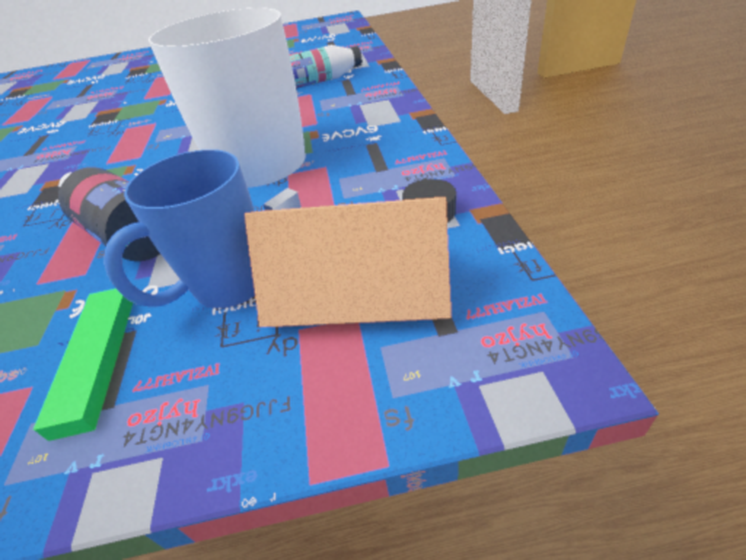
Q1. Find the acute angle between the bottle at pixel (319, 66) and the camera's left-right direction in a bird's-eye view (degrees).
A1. 22 degrees.

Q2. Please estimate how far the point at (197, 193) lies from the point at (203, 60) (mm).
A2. 129 millimetres.

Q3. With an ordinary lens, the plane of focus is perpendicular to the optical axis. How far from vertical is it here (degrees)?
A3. 43 degrees.

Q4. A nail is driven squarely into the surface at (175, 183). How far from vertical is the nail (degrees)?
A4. 89 degrees.

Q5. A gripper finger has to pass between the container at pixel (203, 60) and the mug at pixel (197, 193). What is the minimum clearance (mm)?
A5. 106 millimetres.

